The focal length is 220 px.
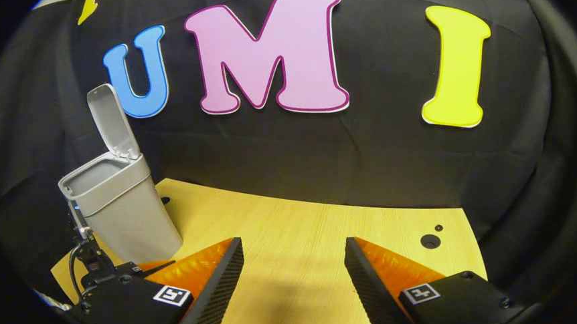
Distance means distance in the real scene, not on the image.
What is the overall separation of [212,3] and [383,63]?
0.40 meters

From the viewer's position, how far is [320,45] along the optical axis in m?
0.34

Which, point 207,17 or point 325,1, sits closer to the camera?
point 325,1

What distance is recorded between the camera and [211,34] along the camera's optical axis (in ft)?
1.23

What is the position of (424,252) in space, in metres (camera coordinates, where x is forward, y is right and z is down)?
(0.406, 0.336, 0.258)

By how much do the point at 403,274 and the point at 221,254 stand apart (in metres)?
0.11

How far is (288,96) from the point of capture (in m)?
0.43

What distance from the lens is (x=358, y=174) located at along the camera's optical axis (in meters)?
0.51

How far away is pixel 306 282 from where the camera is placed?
15.67 inches

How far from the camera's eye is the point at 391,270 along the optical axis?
0.303 ft

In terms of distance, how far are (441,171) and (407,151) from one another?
12.2 cm

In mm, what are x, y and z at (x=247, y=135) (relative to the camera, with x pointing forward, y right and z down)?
(520, -102, -73)

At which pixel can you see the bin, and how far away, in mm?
[120, 211], 324 mm

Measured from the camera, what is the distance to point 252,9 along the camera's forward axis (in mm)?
327

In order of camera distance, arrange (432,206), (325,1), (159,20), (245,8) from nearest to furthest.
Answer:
(325,1)
(245,8)
(159,20)
(432,206)

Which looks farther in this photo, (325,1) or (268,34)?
(268,34)

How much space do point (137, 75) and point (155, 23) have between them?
0.19 m

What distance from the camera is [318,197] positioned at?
1.969 feet
